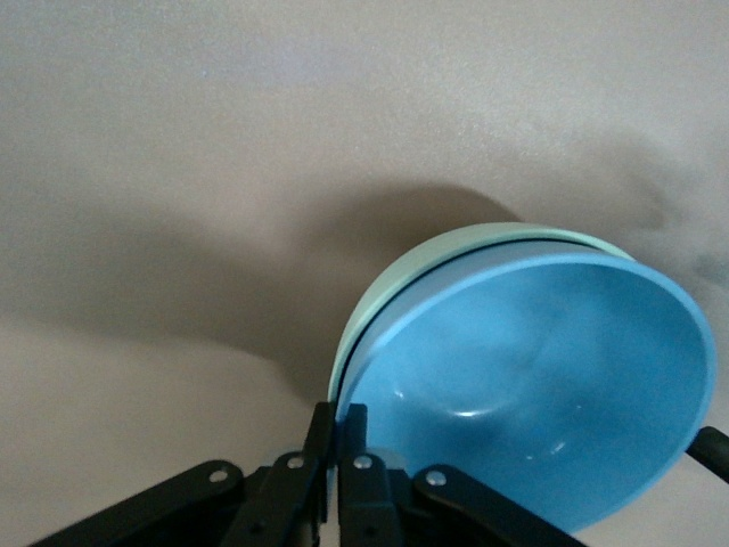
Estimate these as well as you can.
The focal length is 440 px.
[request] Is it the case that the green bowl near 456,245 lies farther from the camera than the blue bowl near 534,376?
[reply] nope
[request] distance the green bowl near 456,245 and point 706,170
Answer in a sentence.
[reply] Point 706,170 lies at a distance from the green bowl near 456,245 of about 138 mm.
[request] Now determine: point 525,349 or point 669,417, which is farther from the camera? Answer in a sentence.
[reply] In terms of distance to the camera, between point 525,349 and point 669,417 the larger belongs to point 525,349.
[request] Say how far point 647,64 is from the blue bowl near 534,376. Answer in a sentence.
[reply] The distance from point 647,64 to the blue bowl near 534,376 is 138 mm.
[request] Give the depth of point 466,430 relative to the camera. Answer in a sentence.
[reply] The estimated depth of point 466,430 from the camera is 201 mm.
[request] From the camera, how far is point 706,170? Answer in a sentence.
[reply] Seen from the camera, point 706,170 lies at a depth of 199 mm.
